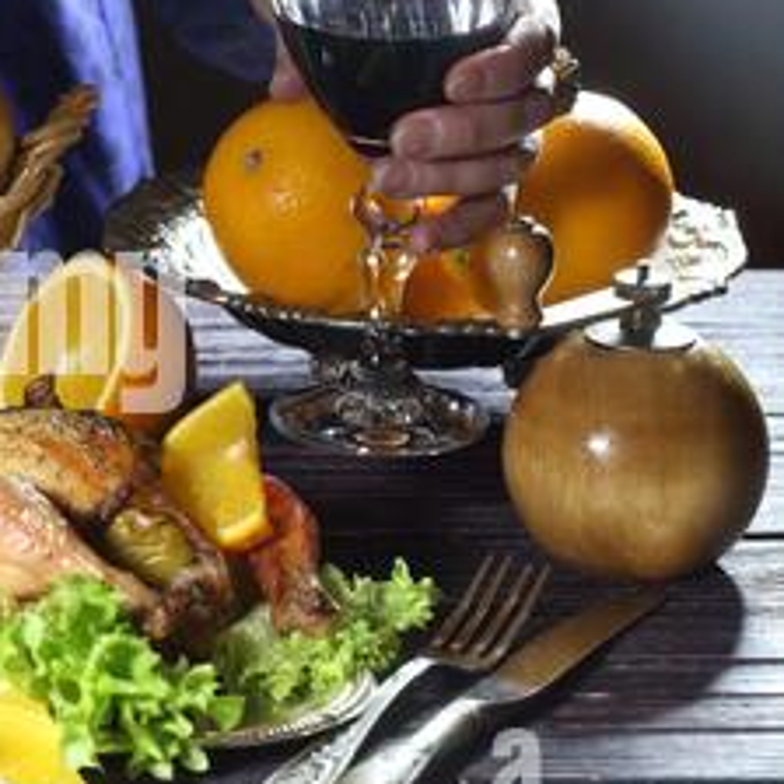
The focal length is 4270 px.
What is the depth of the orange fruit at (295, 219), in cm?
123.7
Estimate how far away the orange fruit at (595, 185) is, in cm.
124.8
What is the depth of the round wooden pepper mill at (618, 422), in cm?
112.9
